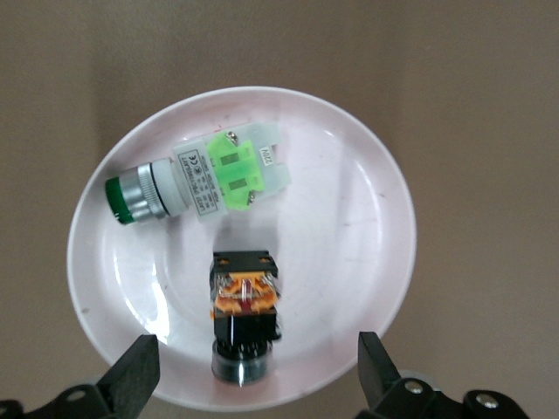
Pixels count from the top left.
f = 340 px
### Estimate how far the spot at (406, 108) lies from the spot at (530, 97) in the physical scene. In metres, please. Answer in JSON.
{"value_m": 0.087}

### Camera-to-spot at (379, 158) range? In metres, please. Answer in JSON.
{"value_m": 0.183}

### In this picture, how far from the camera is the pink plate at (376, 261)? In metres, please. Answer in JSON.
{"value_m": 0.214}

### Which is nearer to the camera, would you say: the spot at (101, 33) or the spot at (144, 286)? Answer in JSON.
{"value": "spot at (101, 33)"}

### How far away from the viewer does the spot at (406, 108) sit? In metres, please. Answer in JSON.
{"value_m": 0.194}

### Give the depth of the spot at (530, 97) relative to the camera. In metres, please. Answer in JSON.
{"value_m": 0.211}

